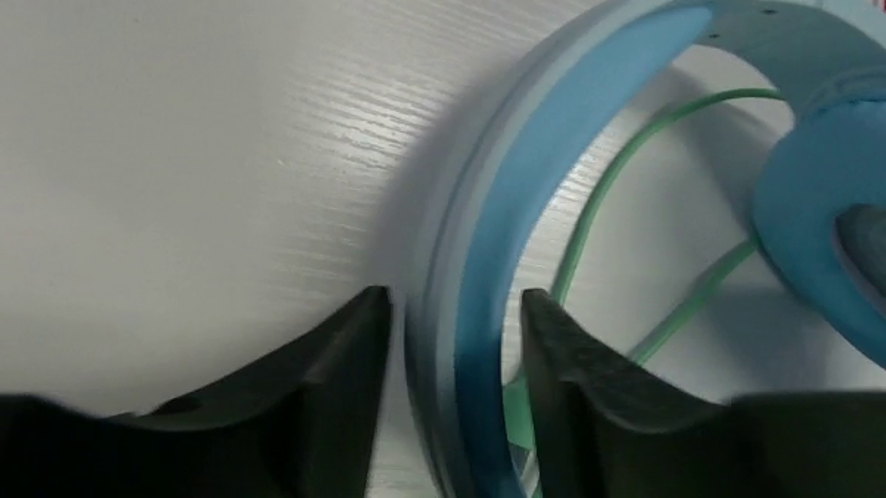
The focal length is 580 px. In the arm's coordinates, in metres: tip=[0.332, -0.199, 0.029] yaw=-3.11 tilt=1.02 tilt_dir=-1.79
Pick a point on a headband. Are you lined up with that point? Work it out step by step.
Headband: pixel (500, 316)
Going straight down, the gripper lands at: (453, 297)
Error right in the picture ≈ 0.008 m
Error up in the picture ≈ -0.004 m
Picture right, in the arm's axes = (cos(yaw), sin(yaw)) = (cos(-3.11), sin(-3.11)) = (-1.000, -0.032)
Picture up, in the arm's axes = (-sin(yaw), cos(yaw)) = (0.032, -1.000)
Move = error right × picture right + error up × picture up = 0.008 × (-1.000, -0.032) + (-0.004) × (0.032, -1.000) = (-0.008, 0.004) m
Goal = tip + move = (0.332, -0.199) + (-0.008, 0.004) = (0.324, -0.195) m
Distance to move = √((-0.008)² + 0.004²) = 0.009 m
Lined up (within 0.02 m)? 0.009 < 0.02, so yes
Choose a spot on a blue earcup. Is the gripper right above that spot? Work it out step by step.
Blue earcup: pixel (854, 255)
Going straight down, the gripper lands at: (453, 297)
Error right in the picture ≈ 0.130 m
Error up in the picture ≈ 0.011 m
Picture right, in the arm's axes = (cos(yaw), sin(yaw)) = (cos(-3.11), sin(-3.11)) = (-1.000, -0.032)
Picture up, in the arm's axes = (-sin(yaw), cos(yaw)) = (0.032, -1.000)
Move = error right × picture right + error up × picture up = 0.130 × (-1.000, -0.032) + 0.011 × (0.032, -1.000) = (-0.130, -0.015) m
Goal = tip + move = (0.332, -0.199) + (-0.130, -0.015) = (0.202, -0.214) m
Distance to move = √((-0.130)² + (-0.015)²) = 0.131 m
Lined up (within 0.02 m)? 0.131 ≥ 0.02, so no
